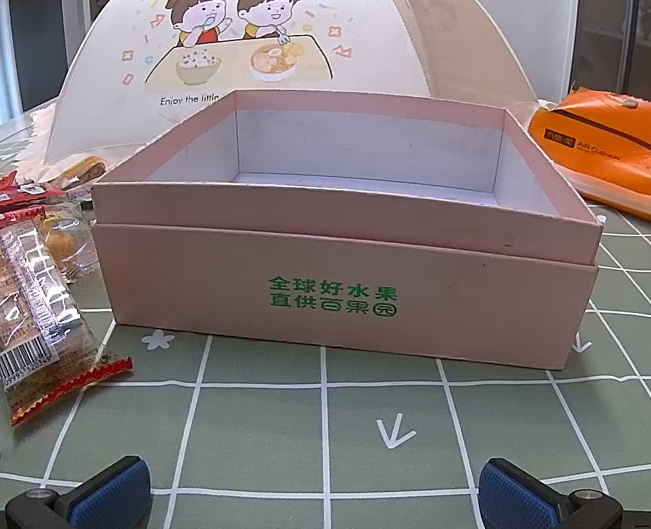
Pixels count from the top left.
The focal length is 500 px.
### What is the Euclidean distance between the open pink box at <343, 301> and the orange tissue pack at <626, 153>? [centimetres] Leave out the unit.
30.1

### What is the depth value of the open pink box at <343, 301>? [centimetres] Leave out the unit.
19.5

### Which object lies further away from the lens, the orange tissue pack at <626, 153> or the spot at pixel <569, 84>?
spot at pixel <569, 84>

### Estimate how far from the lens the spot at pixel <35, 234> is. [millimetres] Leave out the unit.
200

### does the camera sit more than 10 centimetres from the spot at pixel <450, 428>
yes

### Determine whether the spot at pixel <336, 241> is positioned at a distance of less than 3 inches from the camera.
no

